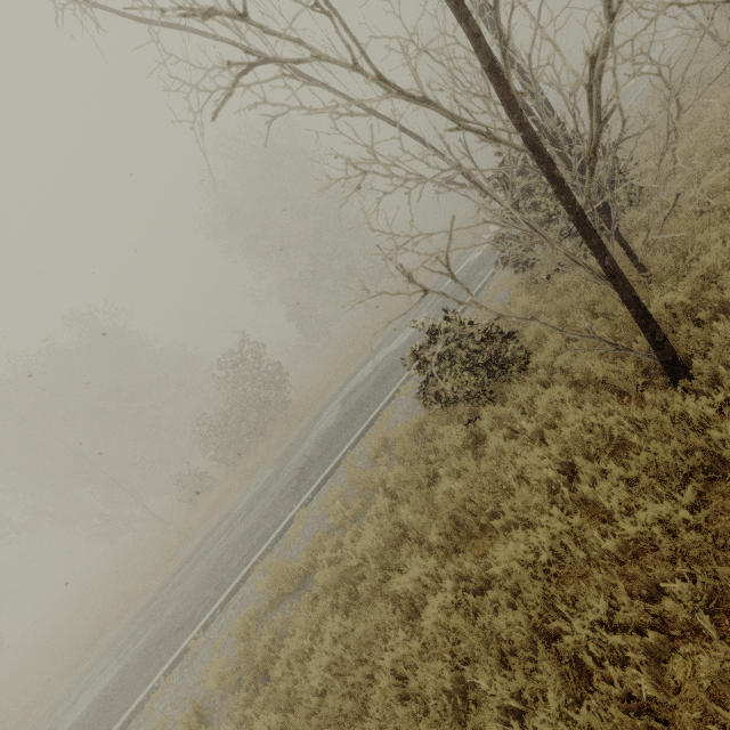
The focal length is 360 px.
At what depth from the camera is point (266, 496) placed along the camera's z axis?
1248 centimetres

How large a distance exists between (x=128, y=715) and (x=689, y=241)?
14420 millimetres

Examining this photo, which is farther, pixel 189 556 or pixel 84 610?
pixel 84 610

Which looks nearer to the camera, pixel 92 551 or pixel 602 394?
pixel 602 394

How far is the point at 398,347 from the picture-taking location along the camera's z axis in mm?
14945

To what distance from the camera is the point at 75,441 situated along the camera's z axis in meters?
25.9

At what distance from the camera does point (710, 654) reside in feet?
8.99

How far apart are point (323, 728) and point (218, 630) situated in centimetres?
538

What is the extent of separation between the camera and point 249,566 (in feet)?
30.7

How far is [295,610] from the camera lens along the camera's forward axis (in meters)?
6.27

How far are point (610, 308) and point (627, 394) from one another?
6.64 feet

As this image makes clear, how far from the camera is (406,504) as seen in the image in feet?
20.8

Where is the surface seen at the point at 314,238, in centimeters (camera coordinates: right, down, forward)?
(-392, -974, 2820)

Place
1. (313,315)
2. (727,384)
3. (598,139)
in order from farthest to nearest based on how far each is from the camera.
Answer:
(313,315) > (727,384) > (598,139)

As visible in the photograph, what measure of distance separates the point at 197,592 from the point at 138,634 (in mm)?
2969

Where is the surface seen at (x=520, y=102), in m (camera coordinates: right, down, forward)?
(2.33, -3.93, 5.46)

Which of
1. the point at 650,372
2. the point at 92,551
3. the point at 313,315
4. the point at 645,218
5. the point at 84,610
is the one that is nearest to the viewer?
the point at 650,372

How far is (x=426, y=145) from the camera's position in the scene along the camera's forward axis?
244 inches

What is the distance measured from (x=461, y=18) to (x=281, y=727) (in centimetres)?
828

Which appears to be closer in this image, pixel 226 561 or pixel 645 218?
pixel 645 218

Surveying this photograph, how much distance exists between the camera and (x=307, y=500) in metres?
10.0

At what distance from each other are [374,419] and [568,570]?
7530 mm
